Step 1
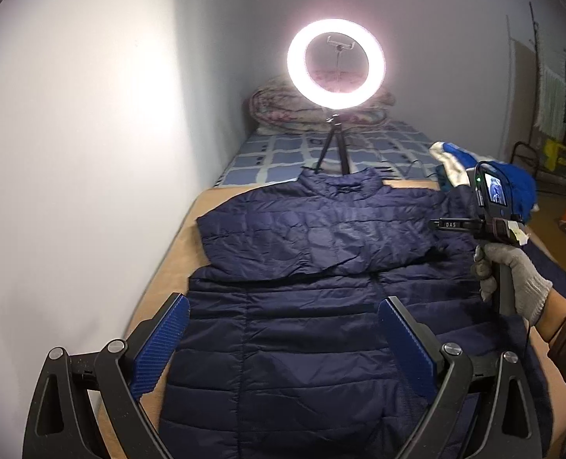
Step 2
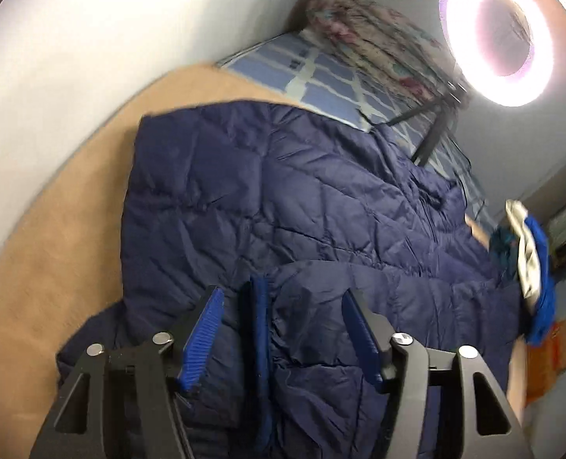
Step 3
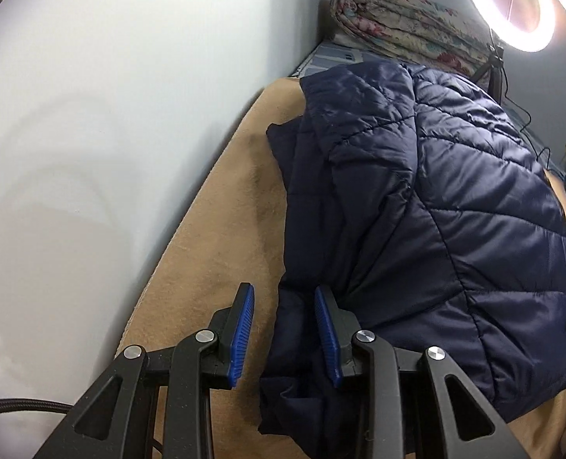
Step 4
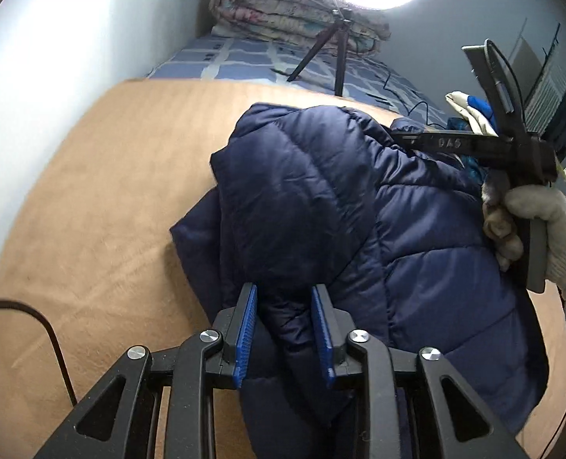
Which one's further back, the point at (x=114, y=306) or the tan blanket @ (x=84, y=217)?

The tan blanket @ (x=84, y=217)

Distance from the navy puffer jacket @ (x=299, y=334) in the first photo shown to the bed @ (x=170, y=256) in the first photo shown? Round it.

35 cm

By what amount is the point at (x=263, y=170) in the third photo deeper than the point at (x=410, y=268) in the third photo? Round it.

7 cm

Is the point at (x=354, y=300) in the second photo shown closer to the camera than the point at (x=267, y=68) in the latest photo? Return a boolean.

True

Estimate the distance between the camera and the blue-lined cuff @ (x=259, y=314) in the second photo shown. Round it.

14 cm

